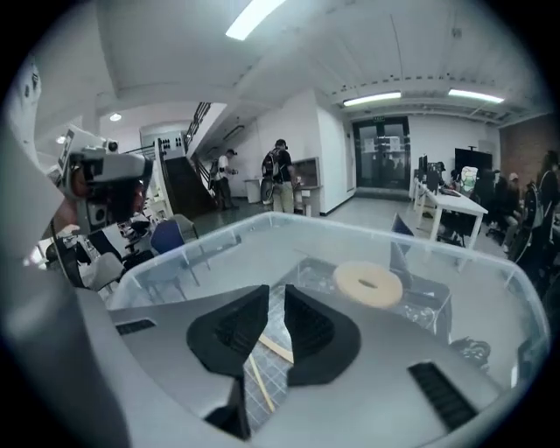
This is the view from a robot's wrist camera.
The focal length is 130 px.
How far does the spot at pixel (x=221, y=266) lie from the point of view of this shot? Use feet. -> 1.1
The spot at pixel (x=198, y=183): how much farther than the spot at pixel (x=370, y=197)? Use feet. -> 2.5
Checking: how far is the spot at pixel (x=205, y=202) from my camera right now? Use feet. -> 14.7
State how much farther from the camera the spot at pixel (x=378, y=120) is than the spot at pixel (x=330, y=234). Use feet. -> 8.7
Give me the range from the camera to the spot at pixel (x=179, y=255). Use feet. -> 0.9
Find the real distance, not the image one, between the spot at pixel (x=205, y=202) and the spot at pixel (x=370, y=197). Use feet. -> 19.3
